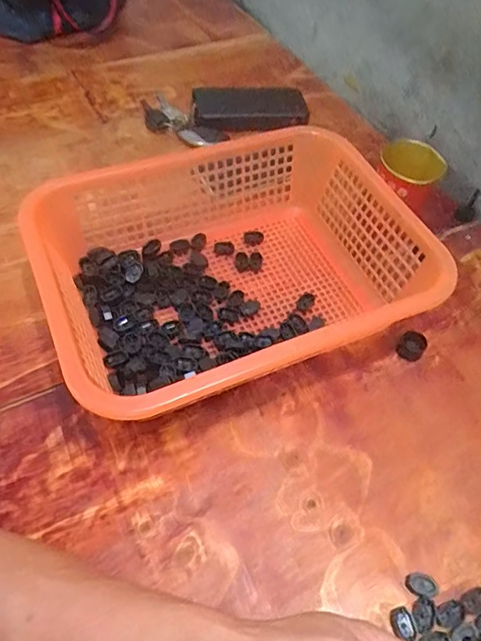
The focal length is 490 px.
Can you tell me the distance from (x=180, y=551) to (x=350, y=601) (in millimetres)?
127

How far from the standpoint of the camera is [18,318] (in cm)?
47.0

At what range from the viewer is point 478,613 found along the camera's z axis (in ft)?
1.133

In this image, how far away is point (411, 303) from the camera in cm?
40.3

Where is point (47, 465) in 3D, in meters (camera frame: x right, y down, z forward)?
(-0.155, 0.117, 0.392)

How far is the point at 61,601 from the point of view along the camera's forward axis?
29.1cm

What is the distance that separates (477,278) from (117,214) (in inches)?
15.41

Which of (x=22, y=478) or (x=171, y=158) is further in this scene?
(x=171, y=158)

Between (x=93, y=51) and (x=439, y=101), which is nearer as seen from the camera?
(x=439, y=101)

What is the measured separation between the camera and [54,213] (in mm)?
454

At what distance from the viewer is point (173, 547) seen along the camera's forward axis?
1.187 feet

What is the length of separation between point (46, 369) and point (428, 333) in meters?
0.368

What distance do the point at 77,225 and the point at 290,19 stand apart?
1.797ft

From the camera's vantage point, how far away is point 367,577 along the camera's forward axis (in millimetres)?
360

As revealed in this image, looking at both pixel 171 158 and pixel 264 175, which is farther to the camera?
pixel 264 175

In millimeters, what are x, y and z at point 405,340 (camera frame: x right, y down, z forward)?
(162, 20, 478)

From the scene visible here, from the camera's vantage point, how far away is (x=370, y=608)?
0.346 m

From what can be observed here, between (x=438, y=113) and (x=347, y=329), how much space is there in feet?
1.244

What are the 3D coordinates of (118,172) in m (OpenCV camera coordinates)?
(-0.115, -0.140, 0.461)

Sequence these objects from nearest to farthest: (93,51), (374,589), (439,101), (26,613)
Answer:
(26,613) < (374,589) < (439,101) < (93,51)

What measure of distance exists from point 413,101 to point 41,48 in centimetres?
50.8

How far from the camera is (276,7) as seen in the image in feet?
2.623

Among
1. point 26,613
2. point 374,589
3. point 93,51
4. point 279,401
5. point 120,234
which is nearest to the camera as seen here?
point 26,613
